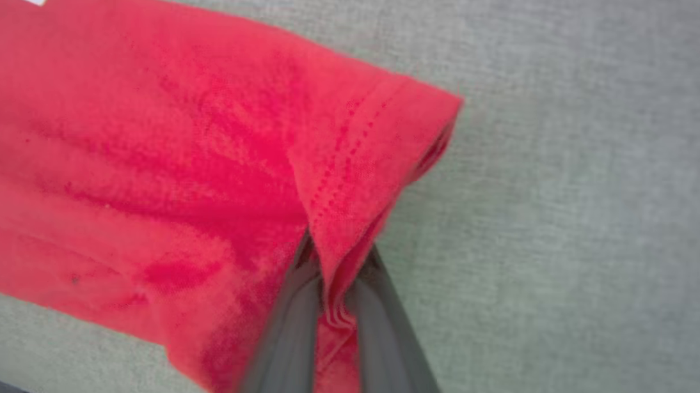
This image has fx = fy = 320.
How far does the camera sit from the garment located at (79, 266) in m? Return JSON.
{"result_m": 0.116}
How far does the camera sit from the point at (674, 259) in m? Return JSON.
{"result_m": 0.108}
How far does the camera sit from the point at (102, 114) in m? Return JSON.
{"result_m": 0.109}
How far does the camera sit from the point at (611, 128) in m? Return JSON.
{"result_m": 0.108}
How far does the camera sit from the point at (135, 169) in m? Return JSON.
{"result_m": 0.110}
How far does the camera sit from the point at (70, 140) in m? Return JSON.
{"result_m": 0.112}
